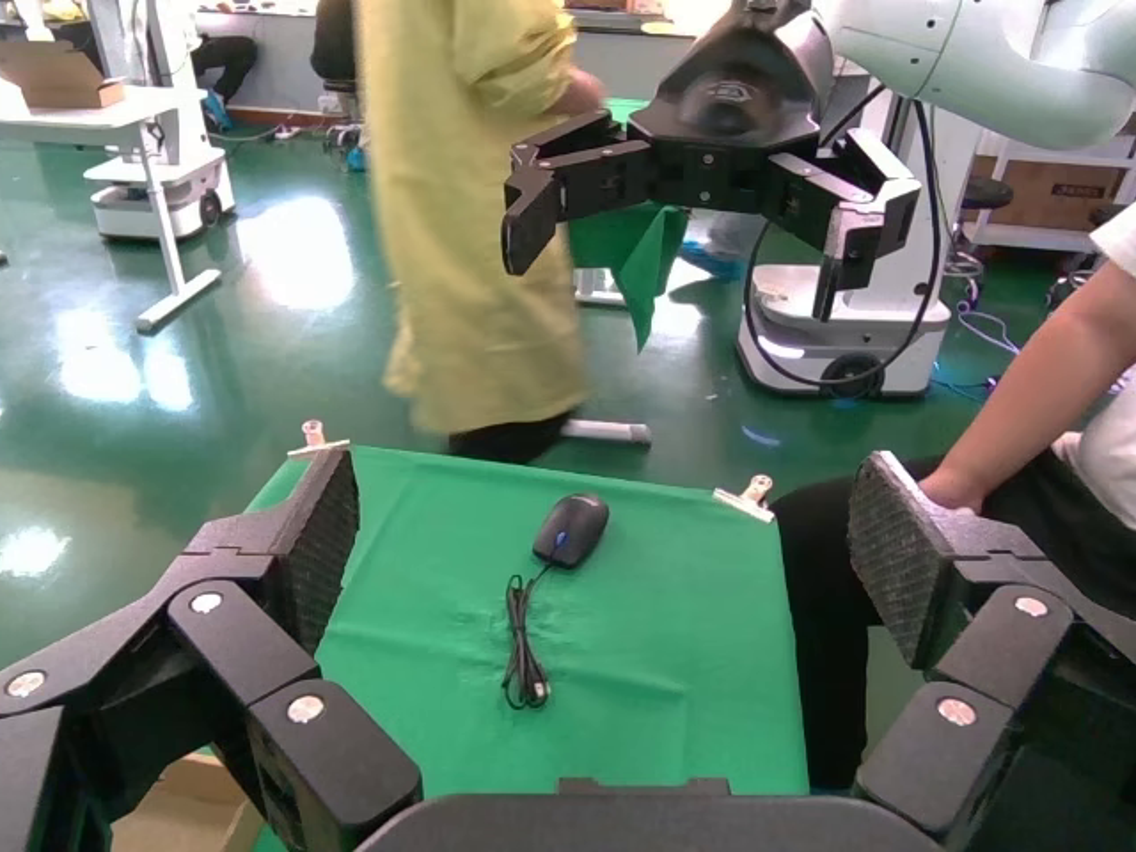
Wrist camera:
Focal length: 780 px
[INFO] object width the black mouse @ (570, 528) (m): 0.058
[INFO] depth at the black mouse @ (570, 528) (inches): 31.2
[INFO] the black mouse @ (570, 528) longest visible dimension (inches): 3.5
